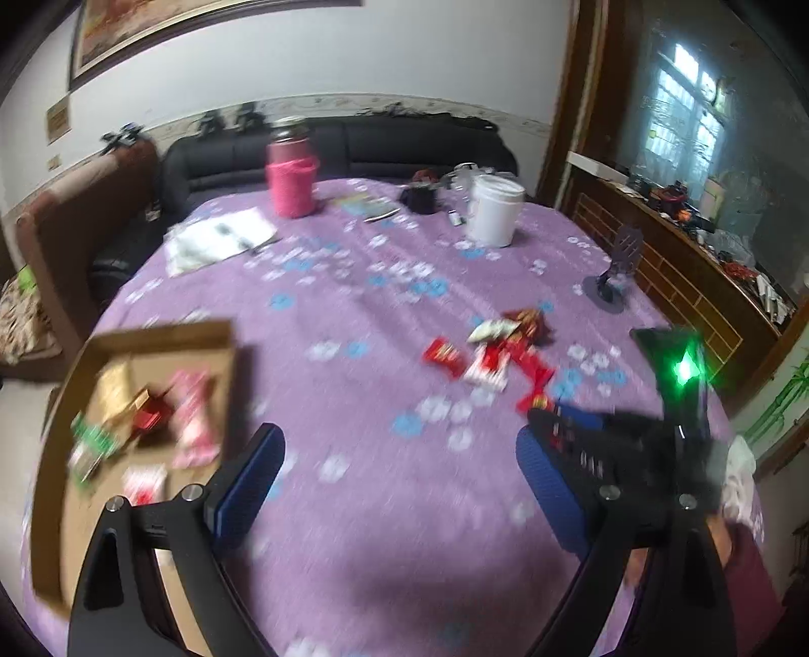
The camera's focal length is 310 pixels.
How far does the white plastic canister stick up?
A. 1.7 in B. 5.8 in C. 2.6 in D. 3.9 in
D
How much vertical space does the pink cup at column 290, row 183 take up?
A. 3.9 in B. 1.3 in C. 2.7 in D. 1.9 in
A
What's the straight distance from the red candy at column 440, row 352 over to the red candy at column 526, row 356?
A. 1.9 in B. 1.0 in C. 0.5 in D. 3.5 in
D
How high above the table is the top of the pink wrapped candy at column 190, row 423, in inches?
1.1 in
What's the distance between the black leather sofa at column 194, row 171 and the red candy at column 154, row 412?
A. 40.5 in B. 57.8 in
B
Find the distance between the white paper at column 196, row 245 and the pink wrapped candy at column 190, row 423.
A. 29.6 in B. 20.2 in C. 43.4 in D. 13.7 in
D
